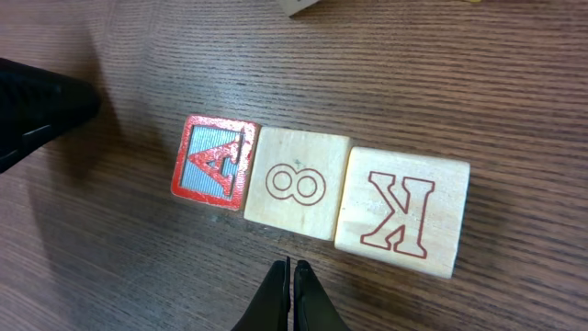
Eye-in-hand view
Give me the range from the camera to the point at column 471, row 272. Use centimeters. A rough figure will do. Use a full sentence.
Looking through the camera, the point at column 471, row 272 is about 9 cm away.
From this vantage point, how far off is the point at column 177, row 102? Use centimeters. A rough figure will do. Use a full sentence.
The range from the camera to the point at column 177, row 102 is 15 cm.
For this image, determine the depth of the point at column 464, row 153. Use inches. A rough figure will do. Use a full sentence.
The point at column 464, row 153 appears at a camera distance of 4 in.
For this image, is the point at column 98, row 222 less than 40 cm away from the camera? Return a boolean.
true
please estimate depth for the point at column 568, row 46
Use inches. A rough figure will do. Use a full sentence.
From where the picture was taken, the point at column 568, row 46 is about 4 in away.
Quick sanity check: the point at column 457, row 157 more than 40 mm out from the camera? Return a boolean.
true
